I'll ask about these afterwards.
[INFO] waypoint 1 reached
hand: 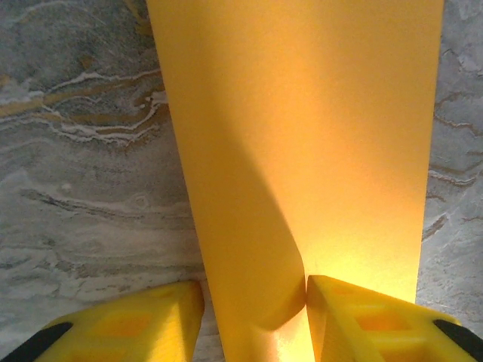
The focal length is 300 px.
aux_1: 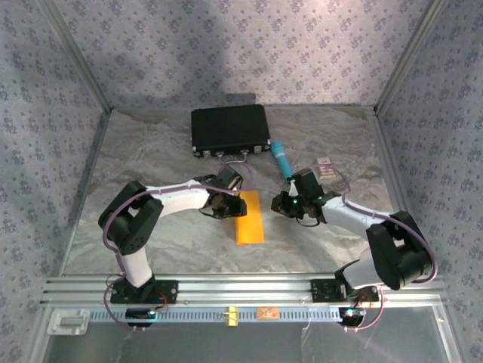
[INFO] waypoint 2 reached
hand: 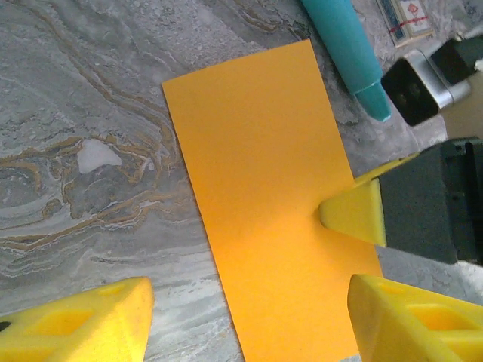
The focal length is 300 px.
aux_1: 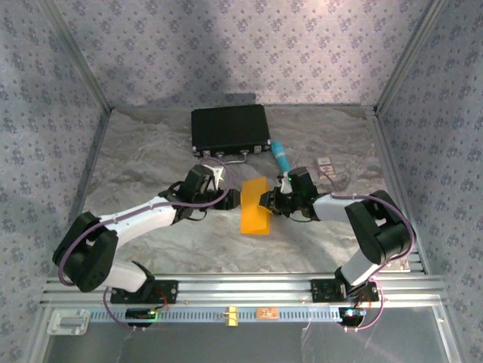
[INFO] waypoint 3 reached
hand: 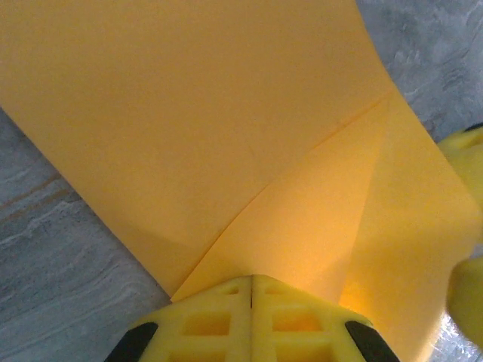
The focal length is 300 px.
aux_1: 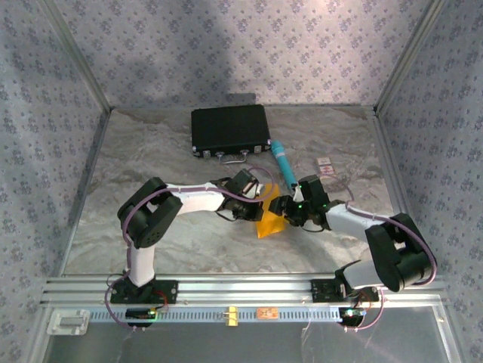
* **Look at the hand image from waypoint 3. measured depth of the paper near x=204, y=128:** 0.08 meters.
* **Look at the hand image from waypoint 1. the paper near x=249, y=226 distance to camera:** 0.08 meters.
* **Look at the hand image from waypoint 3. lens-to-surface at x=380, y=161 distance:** 0.11 meters.
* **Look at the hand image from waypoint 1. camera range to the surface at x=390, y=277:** 0.12 meters.
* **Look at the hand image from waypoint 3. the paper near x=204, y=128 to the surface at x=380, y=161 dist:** 0.07 meters.
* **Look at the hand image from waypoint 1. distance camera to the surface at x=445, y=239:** 0.13 meters.
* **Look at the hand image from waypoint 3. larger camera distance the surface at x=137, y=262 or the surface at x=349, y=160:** The surface at x=349, y=160.
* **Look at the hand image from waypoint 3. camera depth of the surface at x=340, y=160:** 0.10 meters.
